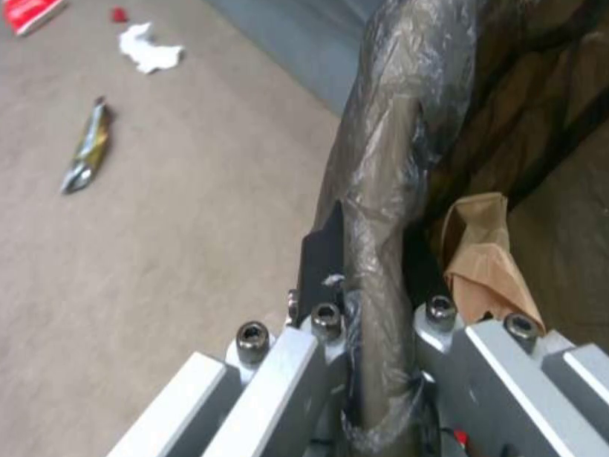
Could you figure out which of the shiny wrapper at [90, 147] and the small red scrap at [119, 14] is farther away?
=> small red scrap
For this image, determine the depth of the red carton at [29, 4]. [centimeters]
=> 106.4
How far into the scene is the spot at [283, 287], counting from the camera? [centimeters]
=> 58.7
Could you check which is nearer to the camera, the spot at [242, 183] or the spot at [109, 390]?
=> spot at [109, 390]
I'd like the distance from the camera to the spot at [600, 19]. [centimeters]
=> 16.9
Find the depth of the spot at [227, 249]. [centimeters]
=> 63.2
